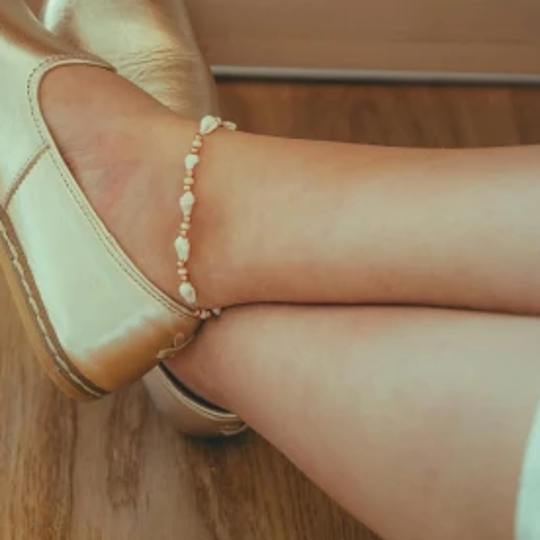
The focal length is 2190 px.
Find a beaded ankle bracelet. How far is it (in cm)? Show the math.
Position in the image: (186, 214)
Opposite edges: (184, 304), (206, 116)
Size in pixels = sqrt((206 - 184)^2 + (304 - 116)^2) = 189 px
Physical size: about 8.8 cm
Distance = focal length * physical size / size in pixels = 2190 * 8.8 / 189 = 102.0 cm
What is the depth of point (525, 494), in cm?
85.4
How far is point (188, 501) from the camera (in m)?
1.16
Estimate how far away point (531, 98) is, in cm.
147.5
